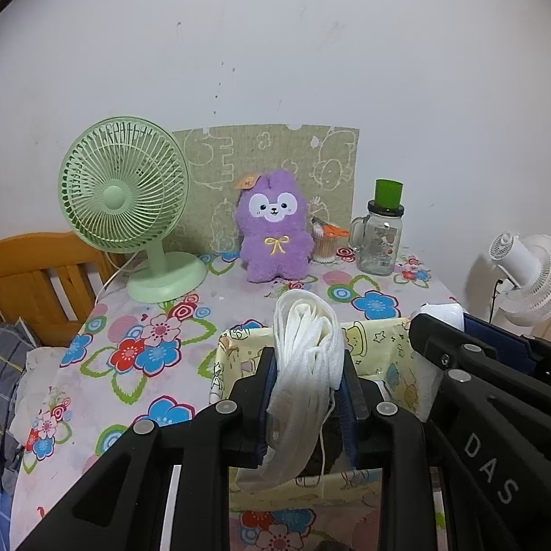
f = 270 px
- After rotating the image 360 degrees, does the green lid appear to the left of the green desk fan? Format: JSON
- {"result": "no"}
- To get the green lid out of the picture by the shortest sideways route, do I slide it left or right? Format: JSON
- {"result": "right"}
- Which way does the green desk fan slide in the picture if it's pulled toward the purple plush toy, left or right? Format: JSON
- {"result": "right"}
- If the gripper always grabs whichever remaining object is closest to the camera, would it grab the green lid later than the green desk fan? Format: JSON
- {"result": "yes"}
